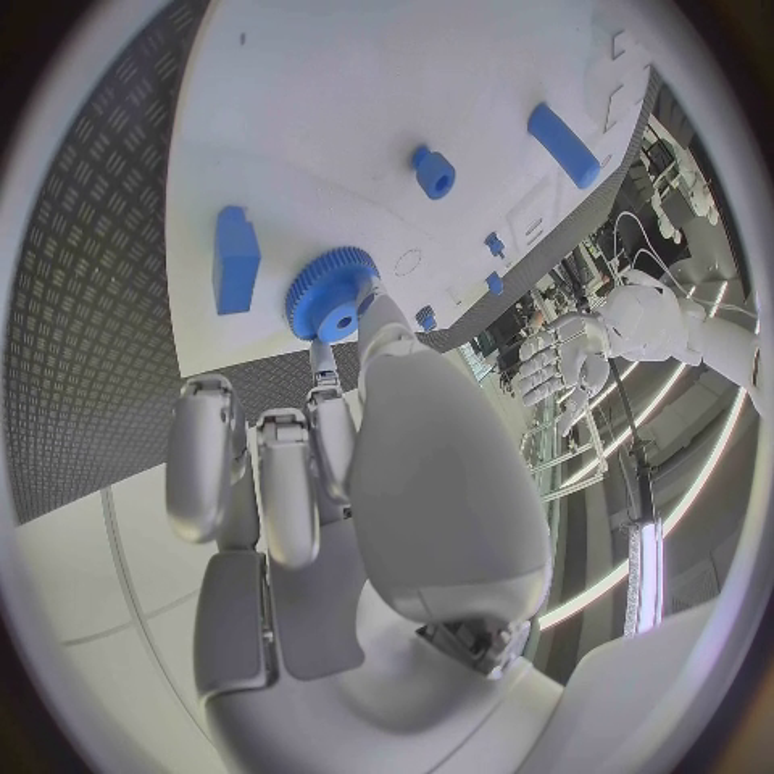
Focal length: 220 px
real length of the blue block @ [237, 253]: 31 millimeters
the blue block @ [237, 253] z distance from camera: 51 millimeters
